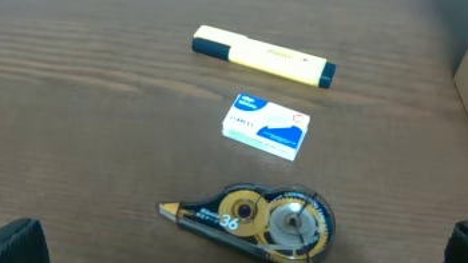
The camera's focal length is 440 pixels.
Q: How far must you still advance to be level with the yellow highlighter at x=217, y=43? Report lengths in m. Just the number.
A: 0.261
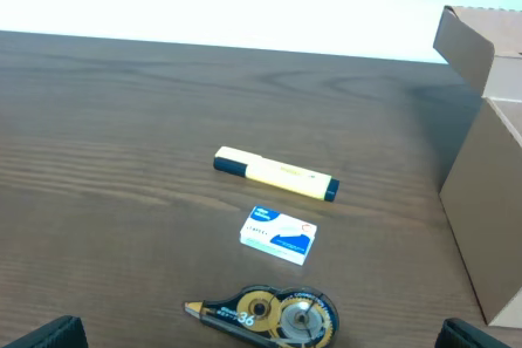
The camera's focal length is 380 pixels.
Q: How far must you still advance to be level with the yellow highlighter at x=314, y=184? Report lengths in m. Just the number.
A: 0.239
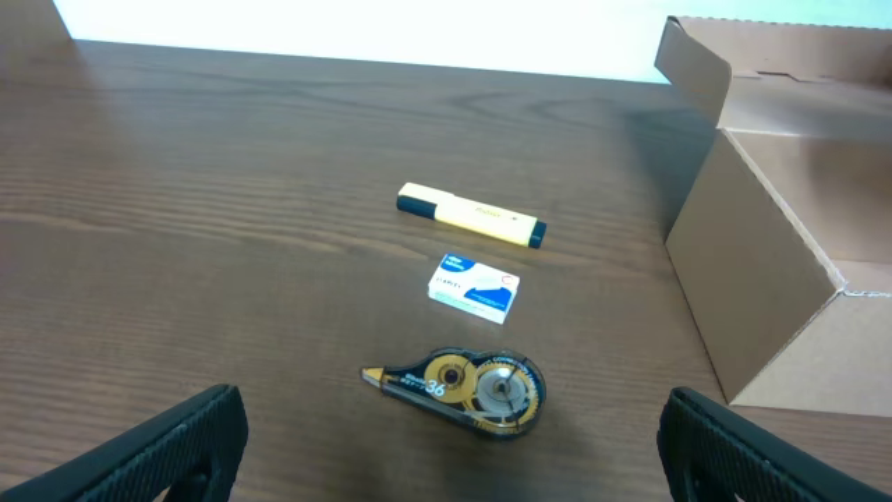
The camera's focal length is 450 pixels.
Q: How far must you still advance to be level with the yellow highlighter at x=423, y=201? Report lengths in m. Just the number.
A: 0.261
